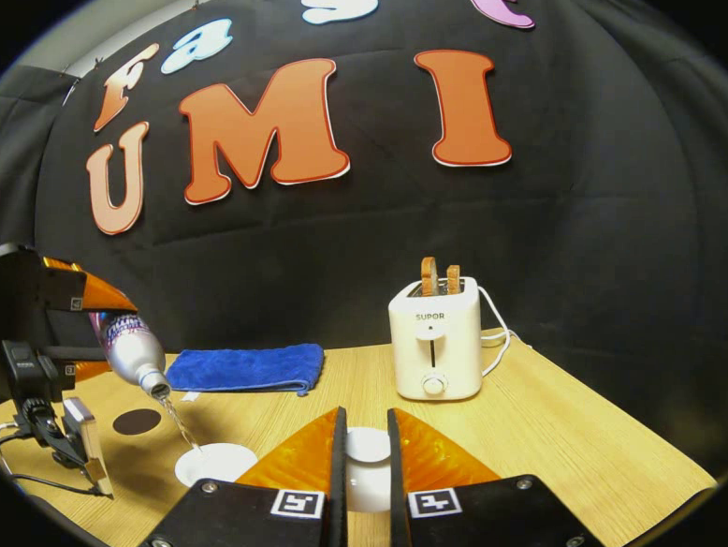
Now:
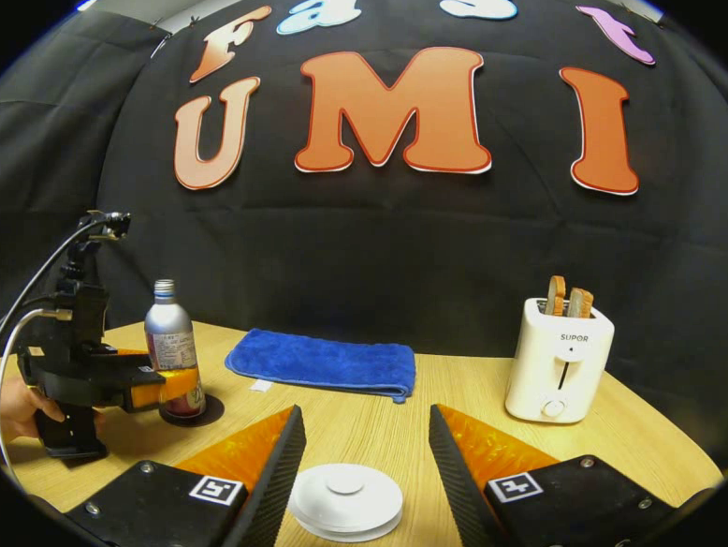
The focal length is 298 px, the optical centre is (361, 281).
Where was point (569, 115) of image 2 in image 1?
[426, 100]
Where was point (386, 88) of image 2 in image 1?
[250, 113]
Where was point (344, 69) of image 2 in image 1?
[214, 102]
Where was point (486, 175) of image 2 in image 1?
[347, 176]
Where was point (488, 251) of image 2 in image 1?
[365, 246]
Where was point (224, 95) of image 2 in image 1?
[122, 141]
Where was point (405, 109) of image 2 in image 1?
[267, 130]
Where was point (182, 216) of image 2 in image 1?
[108, 260]
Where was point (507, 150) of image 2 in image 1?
[366, 147]
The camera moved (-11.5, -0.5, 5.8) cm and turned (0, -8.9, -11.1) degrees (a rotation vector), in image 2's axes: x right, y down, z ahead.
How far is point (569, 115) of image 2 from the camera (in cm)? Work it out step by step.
Same point in image 1: (426, 100)
Lens distortion: too large to triangulate
Depth ~ 36.0 cm
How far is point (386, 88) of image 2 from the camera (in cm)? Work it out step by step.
Same point in image 1: (250, 113)
Lens distortion: too large to triangulate
Depth ~ 44.6 cm
